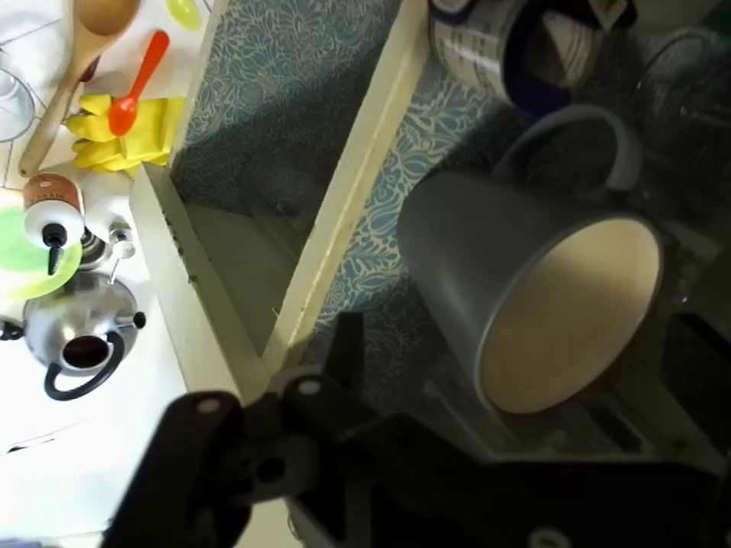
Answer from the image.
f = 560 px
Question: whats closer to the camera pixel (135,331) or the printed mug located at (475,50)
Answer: The printed mug located at (475,50)

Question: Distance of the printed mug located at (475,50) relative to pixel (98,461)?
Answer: Roughly 1.361 metres

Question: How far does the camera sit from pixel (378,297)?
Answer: Roughly 0.301 metres

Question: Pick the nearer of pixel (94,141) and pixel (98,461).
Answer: Pixel (94,141)

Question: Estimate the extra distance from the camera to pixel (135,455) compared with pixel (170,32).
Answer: Roughly 0.529 metres

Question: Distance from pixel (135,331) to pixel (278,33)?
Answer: Roughly 0.745 metres

